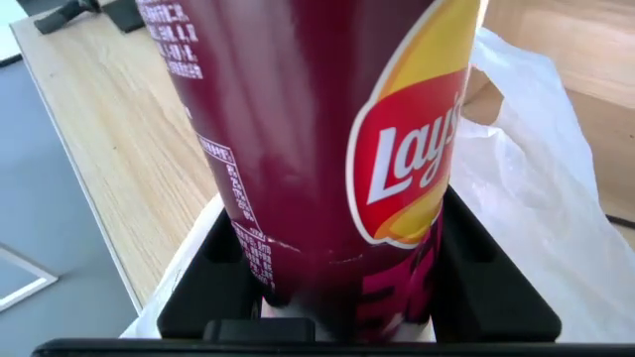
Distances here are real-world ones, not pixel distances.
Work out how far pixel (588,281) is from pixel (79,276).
Approx. 168.7 centimetres.
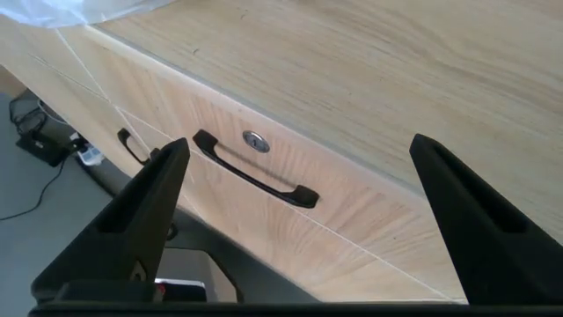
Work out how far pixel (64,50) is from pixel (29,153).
Approx. 120.0 centimetres.
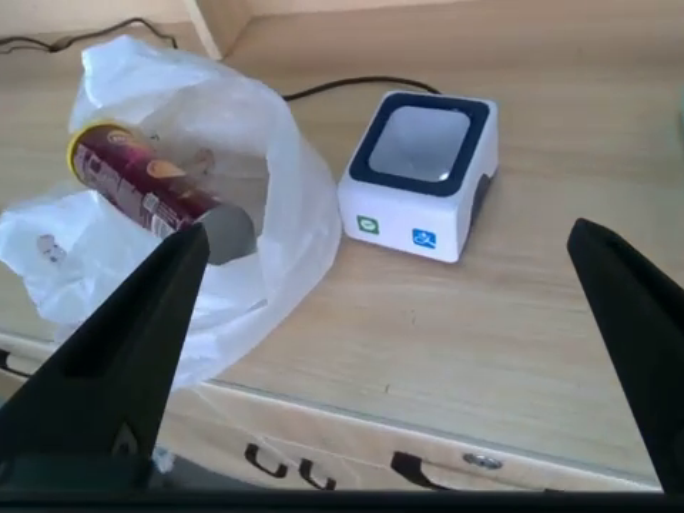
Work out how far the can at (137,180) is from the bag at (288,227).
Approx. 13.9 centimetres.
